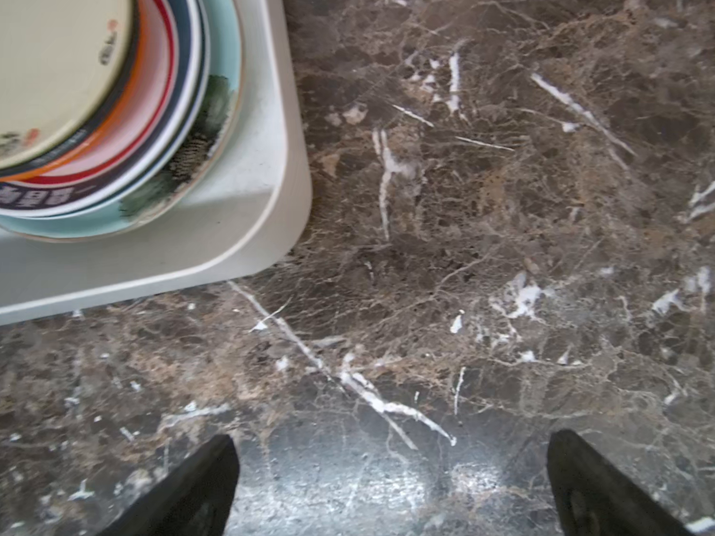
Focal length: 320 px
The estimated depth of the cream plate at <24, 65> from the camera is 20.0 centimetres.
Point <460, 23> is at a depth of 21.6 centimetres.
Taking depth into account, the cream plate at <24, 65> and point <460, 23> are 26.0 centimetres apart.
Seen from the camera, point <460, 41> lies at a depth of 21.5 centimetres.
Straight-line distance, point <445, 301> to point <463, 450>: 8.7 centimetres.
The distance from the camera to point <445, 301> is 20.2 centimetres.
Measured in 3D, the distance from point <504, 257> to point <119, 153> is 23.1 centimetres.
